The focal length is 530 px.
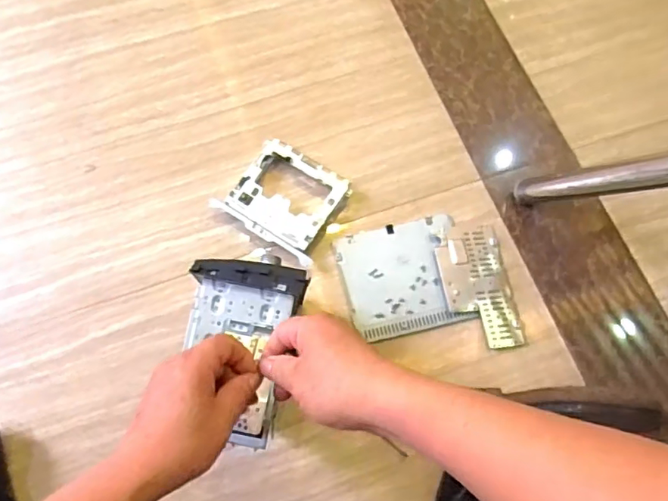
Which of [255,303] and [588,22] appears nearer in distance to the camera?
[255,303]

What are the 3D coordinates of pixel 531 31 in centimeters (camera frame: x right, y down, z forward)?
(32.8, -36.6, 91.6)

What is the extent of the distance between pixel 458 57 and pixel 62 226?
2.256 feet

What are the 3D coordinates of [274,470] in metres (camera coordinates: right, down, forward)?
(-0.077, 0.284, 0.680)

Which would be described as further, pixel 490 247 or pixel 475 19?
pixel 475 19

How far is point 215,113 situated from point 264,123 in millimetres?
83

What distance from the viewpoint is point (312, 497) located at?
672 mm

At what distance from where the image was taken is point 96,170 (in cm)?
81.0

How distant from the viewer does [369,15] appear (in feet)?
3.007

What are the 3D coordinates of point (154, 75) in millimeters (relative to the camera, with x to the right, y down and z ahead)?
(-301, -294, 867)

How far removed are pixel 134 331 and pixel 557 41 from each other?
2.687 feet

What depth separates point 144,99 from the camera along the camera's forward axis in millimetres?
849

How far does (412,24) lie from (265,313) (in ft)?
2.009

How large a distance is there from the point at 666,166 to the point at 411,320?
34.4 centimetres

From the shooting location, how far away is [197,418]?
35.3 cm

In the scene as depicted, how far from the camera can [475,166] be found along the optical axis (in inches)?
32.75

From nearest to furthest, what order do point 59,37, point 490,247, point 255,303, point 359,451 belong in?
point 255,303 → point 359,451 → point 490,247 → point 59,37

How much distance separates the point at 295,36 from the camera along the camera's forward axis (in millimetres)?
901

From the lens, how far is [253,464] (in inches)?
26.92

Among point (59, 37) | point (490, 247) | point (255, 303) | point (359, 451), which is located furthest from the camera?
point (59, 37)

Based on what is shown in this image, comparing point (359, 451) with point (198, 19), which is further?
point (198, 19)

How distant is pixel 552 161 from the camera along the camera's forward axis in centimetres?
83.3

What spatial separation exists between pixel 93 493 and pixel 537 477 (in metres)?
0.249
